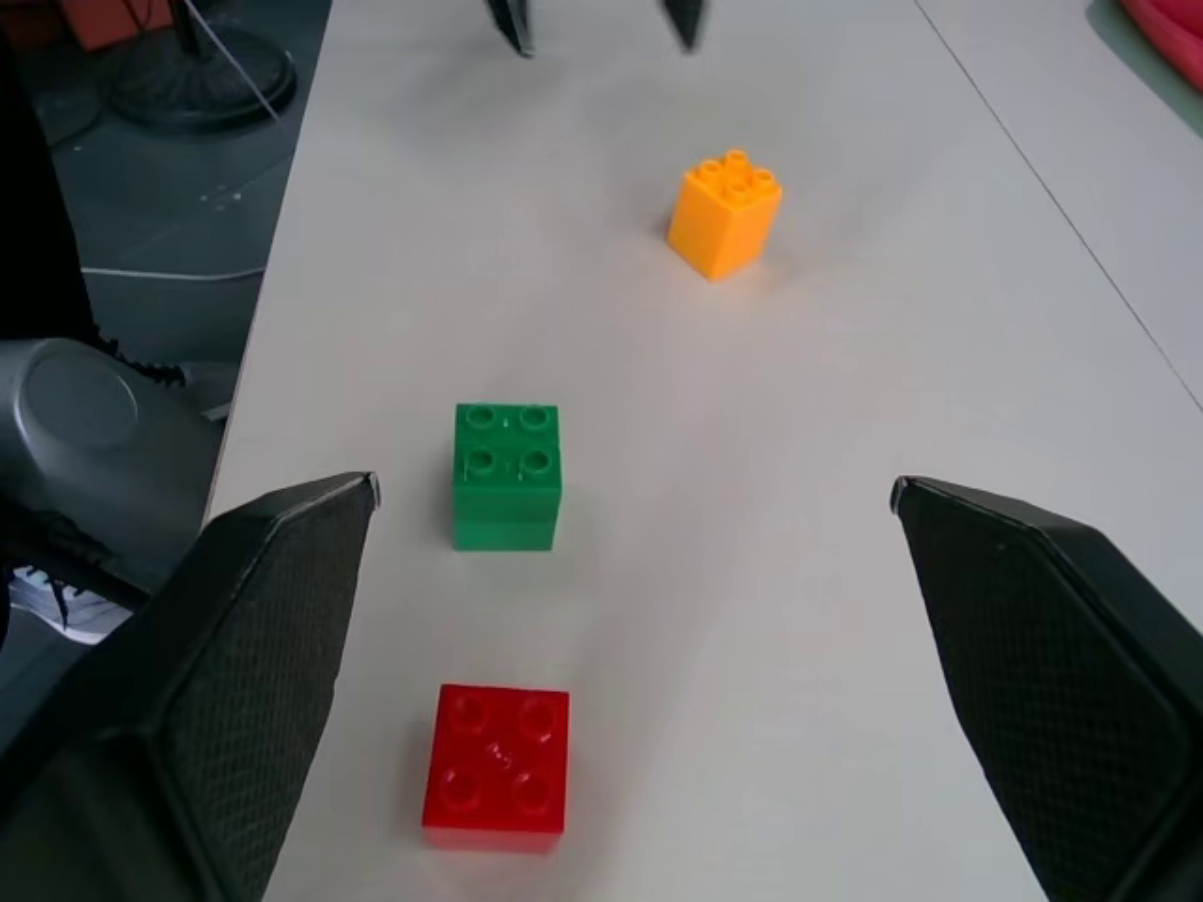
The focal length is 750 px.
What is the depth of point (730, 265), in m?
0.32
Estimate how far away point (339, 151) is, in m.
0.35
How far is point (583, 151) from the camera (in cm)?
36.1
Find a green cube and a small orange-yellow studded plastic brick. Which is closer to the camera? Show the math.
Green cube: at (508, 489), depth ≈ 20.5 cm
Small orange-yellow studded plastic brick: at (728, 202), depth ≈ 29.0 cm
Depths: 20.5 < 29.0
Answer: green cube
